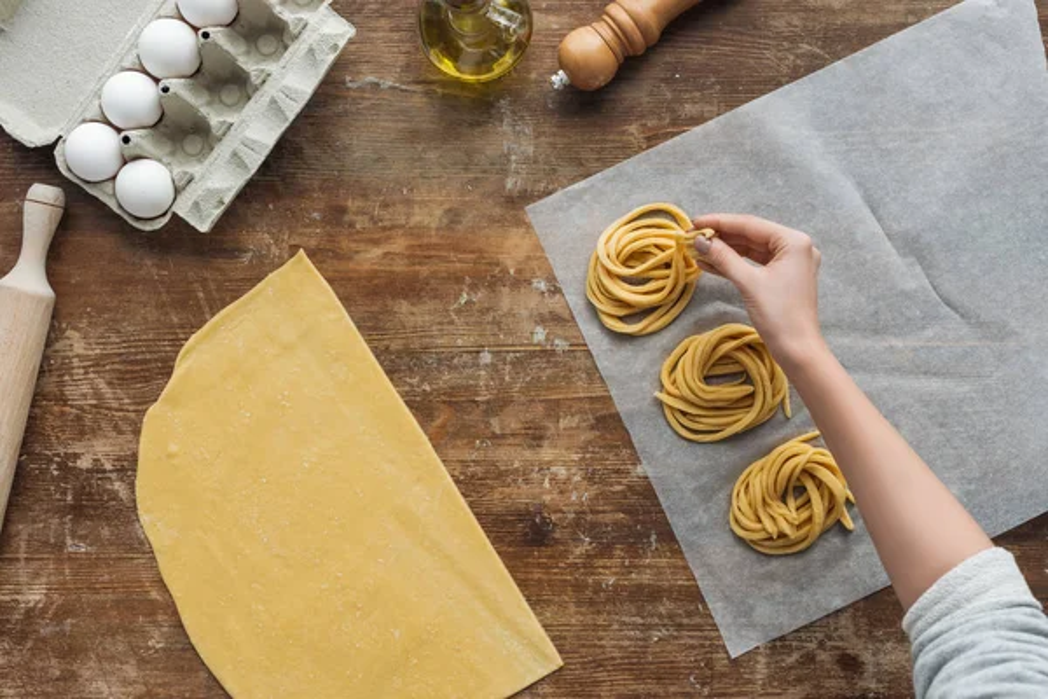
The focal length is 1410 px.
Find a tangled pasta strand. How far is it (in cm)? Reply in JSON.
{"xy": [643, 269], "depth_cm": 107.4}
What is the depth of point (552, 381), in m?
1.086
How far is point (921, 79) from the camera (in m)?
1.100
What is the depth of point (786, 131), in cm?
109.9
